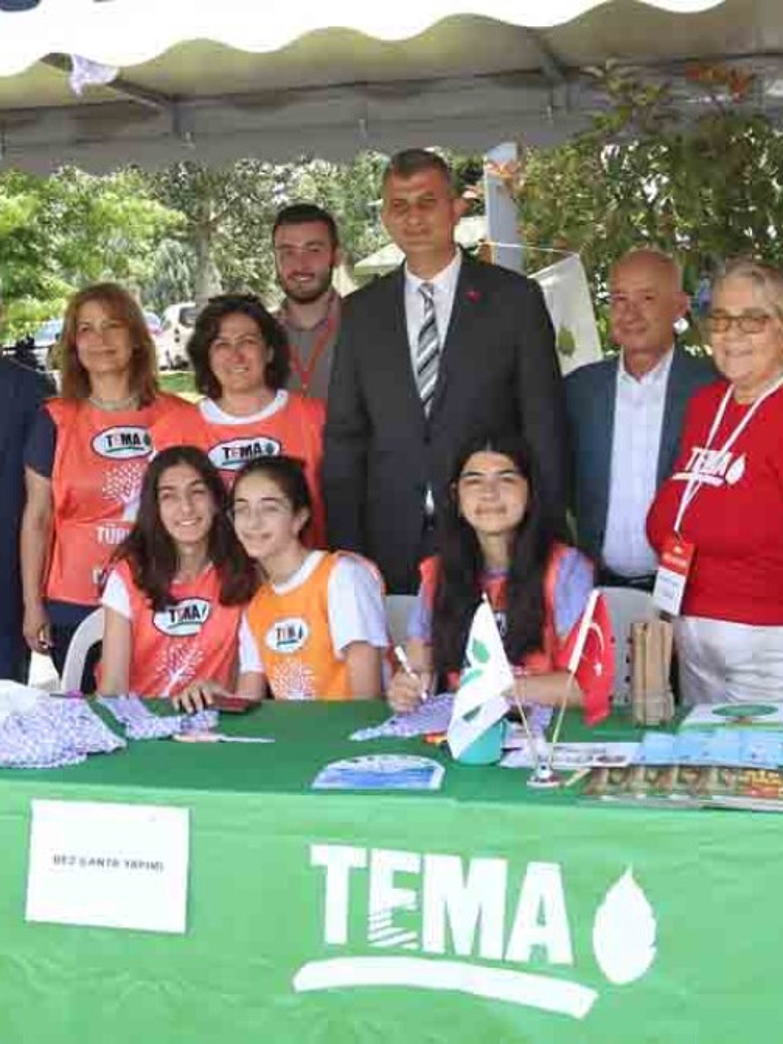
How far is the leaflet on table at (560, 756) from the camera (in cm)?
254.9
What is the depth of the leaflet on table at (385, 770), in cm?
248.0
